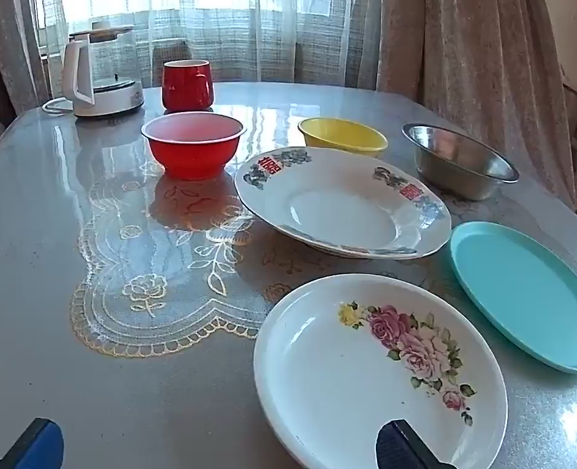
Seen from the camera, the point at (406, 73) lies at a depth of 111.0 centimetres.
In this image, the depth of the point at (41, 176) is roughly 39.4 centimetres.
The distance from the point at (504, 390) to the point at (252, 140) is 44.0 centimetres.
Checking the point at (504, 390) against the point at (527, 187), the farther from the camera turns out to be the point at (527, 187).
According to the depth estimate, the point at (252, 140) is 52.3 centimetres from the camera.
